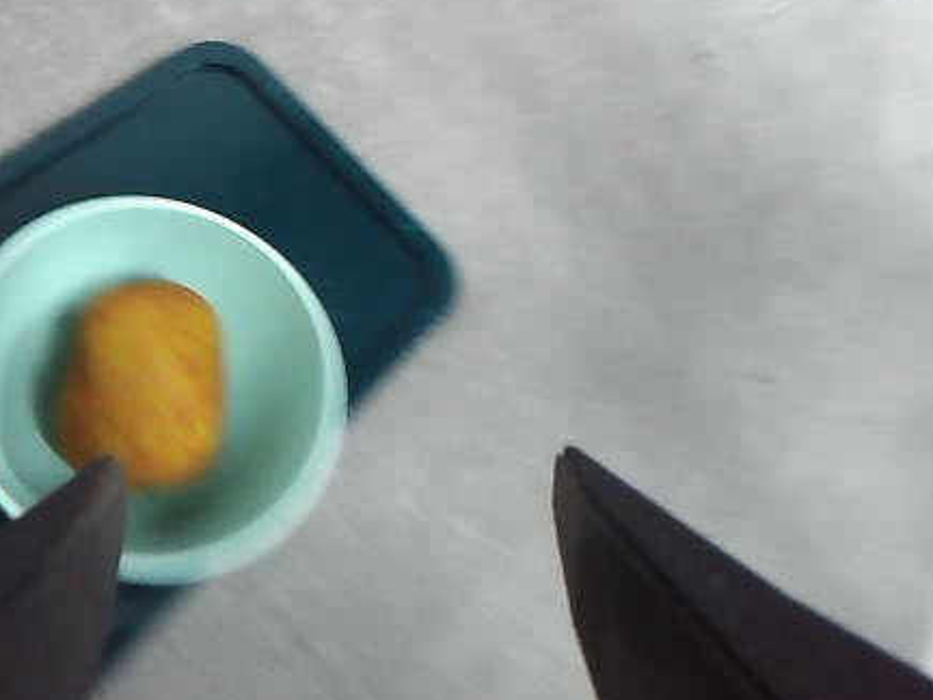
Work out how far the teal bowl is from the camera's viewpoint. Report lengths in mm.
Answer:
353 millimetres
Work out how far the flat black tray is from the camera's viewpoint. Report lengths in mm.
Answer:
435 millimetres
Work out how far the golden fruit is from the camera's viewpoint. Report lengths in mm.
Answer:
320 millimetres
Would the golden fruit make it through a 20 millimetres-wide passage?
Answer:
no
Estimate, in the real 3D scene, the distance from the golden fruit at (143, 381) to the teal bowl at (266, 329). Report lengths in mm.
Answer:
52 millimetres
